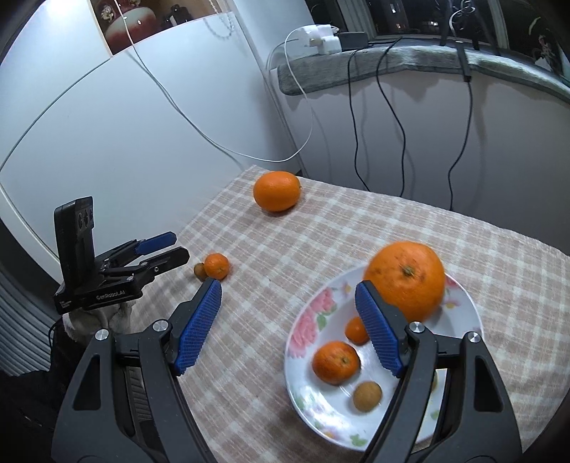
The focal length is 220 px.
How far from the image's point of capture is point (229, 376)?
196mm

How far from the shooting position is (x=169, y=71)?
30.6cm

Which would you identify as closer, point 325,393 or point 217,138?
point 325,393

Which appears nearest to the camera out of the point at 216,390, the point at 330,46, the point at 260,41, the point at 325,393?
the point at 325,393

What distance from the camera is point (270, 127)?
538mm

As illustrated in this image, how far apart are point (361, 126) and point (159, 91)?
1.396 feet

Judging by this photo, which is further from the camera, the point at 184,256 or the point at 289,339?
the point at 184,256

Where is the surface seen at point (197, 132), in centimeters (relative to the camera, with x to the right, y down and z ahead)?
(-18.6, -19.4, 40.3)

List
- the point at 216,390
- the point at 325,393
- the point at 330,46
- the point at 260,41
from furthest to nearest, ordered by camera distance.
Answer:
the point at 260,41 → the point at 330,46 → the point at 216,390 → the point at 325,393

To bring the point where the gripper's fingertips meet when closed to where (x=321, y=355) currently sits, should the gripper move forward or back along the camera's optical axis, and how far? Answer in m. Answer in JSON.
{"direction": "forward", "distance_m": 0.025}

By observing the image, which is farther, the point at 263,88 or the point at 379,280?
the point at 263,88

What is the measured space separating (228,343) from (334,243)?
0.599 ft

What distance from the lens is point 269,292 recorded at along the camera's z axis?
0.262m

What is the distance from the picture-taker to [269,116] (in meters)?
0.523

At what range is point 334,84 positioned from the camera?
14.96 inches

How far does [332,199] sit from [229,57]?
40.4 cm

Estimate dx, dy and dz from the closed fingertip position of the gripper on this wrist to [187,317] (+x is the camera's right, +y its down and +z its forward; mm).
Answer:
(-41, 1, -52)

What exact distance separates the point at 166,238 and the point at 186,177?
0.647ft

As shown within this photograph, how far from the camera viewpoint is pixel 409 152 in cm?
39.1

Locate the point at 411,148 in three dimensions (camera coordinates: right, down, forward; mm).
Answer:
(259, -160, 383)

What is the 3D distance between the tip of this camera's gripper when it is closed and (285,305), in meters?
0.126

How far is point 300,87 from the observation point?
41.8cm

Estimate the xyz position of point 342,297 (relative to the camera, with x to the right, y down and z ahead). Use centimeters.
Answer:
(5.4, 7.0, 20.1)

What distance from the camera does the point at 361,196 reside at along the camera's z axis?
31.6 cm

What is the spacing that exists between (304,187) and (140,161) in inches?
12.28

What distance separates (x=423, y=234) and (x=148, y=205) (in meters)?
0.464

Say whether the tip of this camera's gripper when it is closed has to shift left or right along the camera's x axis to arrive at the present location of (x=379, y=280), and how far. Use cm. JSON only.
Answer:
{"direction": "right", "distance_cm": 6.9}
